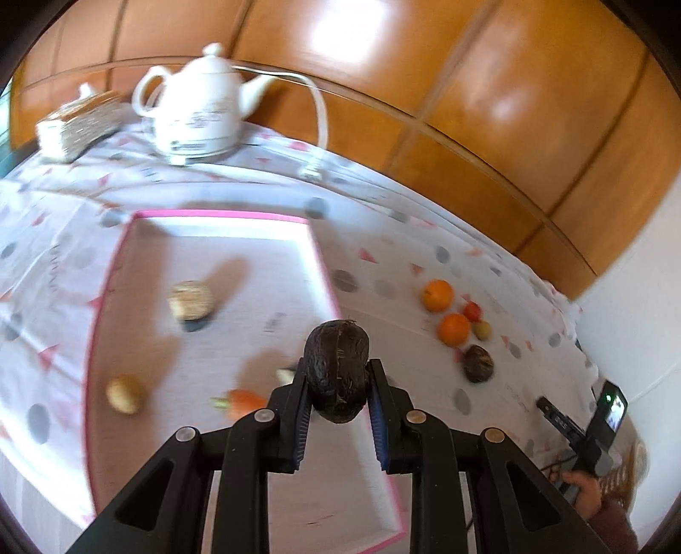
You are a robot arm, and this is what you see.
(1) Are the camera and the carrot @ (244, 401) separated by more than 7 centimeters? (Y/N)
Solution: Y.
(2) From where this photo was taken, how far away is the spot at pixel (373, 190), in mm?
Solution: 442 millimeters.
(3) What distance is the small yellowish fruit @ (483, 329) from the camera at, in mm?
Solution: 318 millimeters.
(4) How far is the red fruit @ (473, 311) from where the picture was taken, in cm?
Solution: 32.9 centimeters.
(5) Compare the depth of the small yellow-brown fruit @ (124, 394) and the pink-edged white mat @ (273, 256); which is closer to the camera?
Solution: The small yellow-brown fruit.
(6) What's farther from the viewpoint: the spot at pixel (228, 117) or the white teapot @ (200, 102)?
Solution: The spot at pixel (228, 117).
